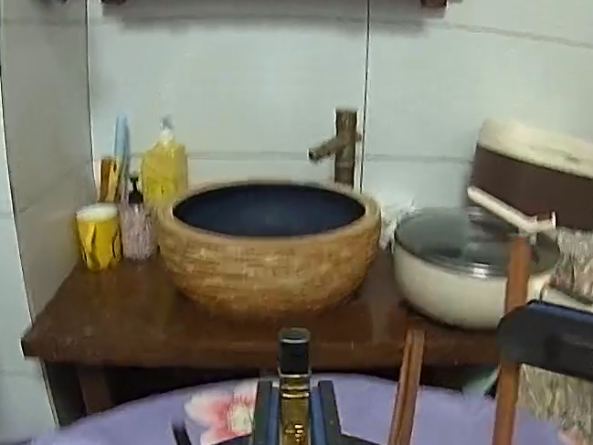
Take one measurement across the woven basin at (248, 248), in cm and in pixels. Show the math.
True size ≈ 34.4 cm
Edges: (160, 249), (376, 249)
Apparent size = 376 − 160 = 216 px
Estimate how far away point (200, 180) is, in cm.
119.3
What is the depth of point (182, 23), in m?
1.071
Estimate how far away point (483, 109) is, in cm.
115.5
